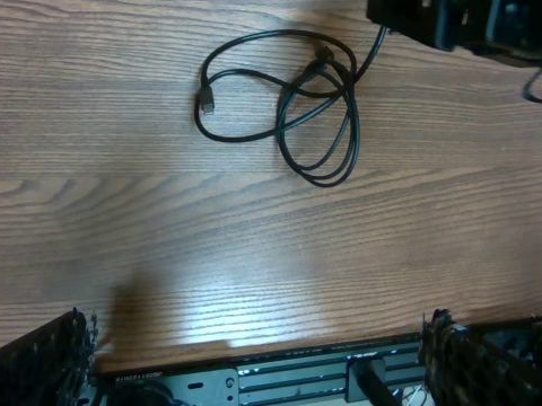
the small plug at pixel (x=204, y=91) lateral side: left
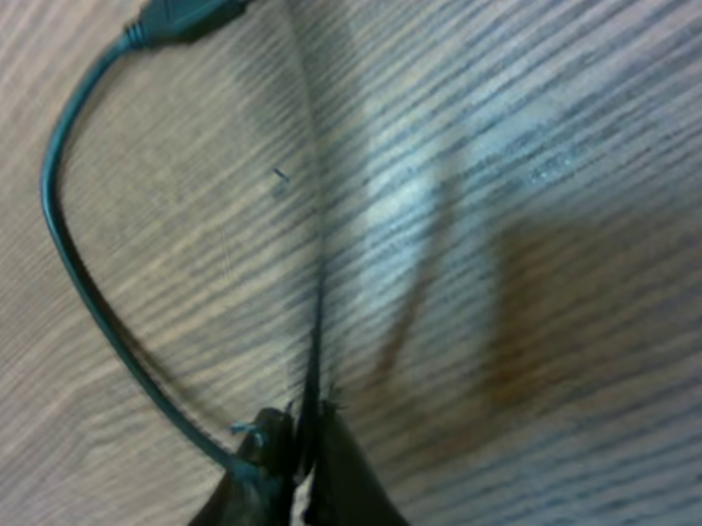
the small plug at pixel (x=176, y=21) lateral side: left
